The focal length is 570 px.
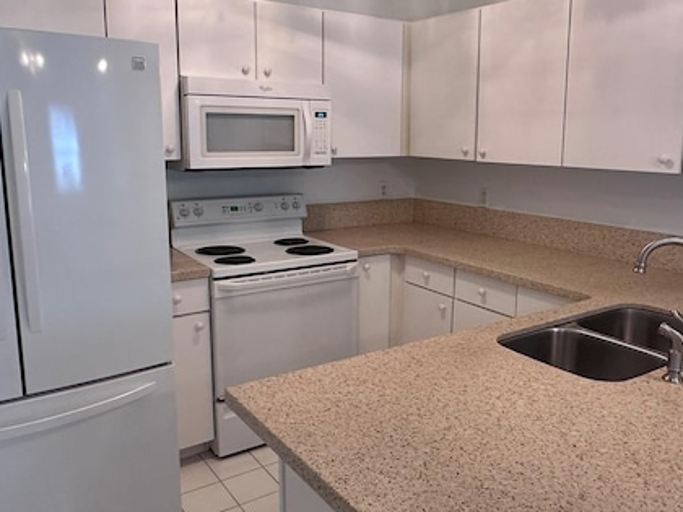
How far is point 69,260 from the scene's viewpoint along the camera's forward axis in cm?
176

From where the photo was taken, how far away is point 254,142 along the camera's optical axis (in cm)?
273

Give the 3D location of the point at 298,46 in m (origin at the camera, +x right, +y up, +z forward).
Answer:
(-0.21, 1.05, 2.82)

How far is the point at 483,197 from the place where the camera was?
3.30 m

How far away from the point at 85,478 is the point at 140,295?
2.00ft

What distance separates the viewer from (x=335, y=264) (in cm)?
276

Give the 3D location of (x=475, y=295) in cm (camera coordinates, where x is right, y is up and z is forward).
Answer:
(62, -18, 261)

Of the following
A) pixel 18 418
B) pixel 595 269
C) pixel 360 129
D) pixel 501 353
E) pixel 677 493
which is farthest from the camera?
pixel 360 129

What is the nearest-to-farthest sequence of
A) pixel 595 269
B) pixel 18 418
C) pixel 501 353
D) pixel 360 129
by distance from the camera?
1. pixel 501 353
2. pixel 18 418
3. pixel 595 269
4. pixel 360 129

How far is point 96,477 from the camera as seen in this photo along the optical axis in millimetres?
1924

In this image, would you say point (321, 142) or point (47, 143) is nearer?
point (47, 143)

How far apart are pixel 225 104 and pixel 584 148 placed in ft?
5.22

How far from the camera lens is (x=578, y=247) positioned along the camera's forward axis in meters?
2.80

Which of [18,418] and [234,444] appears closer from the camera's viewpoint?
[18,418]

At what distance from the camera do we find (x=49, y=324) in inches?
69.3

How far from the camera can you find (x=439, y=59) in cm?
299

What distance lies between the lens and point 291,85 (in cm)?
275

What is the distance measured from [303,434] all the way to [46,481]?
117 centimetres

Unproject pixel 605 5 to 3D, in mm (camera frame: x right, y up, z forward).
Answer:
(1062, 1007, 2210)

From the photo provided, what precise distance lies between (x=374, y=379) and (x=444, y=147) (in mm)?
1963

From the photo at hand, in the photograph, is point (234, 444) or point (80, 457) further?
point (234, 444)

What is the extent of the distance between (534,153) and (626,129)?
1.48ft

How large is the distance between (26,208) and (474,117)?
204 centimetres
